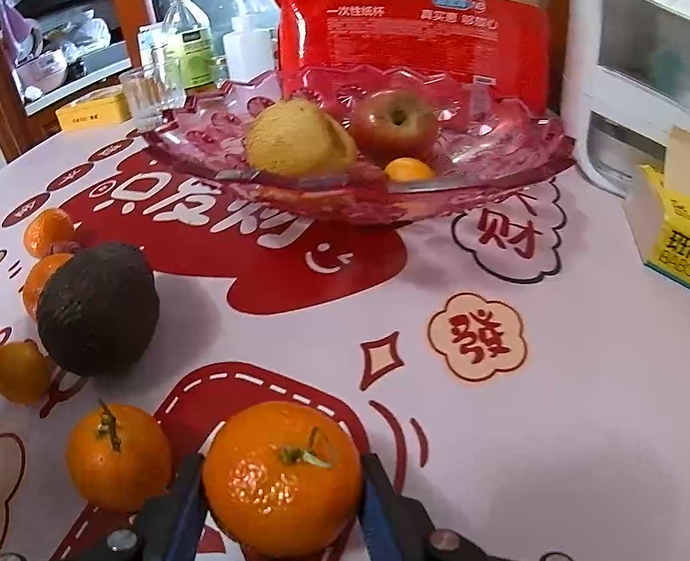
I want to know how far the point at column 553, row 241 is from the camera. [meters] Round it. 0.25 meters.
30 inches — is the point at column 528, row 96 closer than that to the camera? Yes.
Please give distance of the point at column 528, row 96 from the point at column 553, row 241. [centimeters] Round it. 20 centimeters.
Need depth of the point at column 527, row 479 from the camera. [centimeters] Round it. 13 centimeters.
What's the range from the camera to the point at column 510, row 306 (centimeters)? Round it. 20 centimeters.
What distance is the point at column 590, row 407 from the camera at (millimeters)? 152 millimeters.
